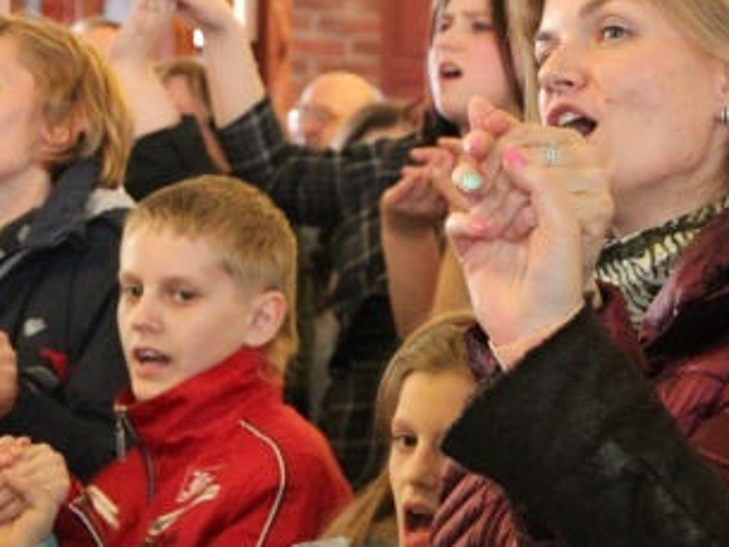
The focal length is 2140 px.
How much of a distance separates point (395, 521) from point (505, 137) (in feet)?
3.30

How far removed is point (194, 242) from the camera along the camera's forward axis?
2936mm

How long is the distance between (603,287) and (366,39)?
901cm

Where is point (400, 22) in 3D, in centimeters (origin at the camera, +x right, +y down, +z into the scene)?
(18, -127, 1083)

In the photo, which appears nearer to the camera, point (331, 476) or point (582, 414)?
point (582, 414)

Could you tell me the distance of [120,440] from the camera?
2975mm

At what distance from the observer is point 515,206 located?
153 centimetres

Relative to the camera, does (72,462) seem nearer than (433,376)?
No

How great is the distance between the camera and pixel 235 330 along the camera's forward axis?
9.55 ft

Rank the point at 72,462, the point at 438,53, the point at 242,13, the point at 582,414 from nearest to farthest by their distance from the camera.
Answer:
the point at 582,414, the point at 72,462, the point at 438,53, the point at 242,13

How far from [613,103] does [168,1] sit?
2118mm

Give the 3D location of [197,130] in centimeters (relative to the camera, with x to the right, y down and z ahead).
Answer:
(-31, -26, 397)

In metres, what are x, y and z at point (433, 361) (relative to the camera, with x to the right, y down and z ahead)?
(0.08, 0.10, 2.47)

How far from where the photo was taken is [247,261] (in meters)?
2.94

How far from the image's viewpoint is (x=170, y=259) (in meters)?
2.92

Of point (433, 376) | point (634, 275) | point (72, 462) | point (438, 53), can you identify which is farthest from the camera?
point (438, 53)

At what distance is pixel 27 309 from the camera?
322 cm

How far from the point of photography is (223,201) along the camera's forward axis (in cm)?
298

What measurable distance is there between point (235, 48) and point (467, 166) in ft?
8.27

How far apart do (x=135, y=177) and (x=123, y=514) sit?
1.20m

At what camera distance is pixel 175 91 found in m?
5.25

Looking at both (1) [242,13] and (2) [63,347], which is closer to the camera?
(2) [63,347]

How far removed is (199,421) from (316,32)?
779 cm
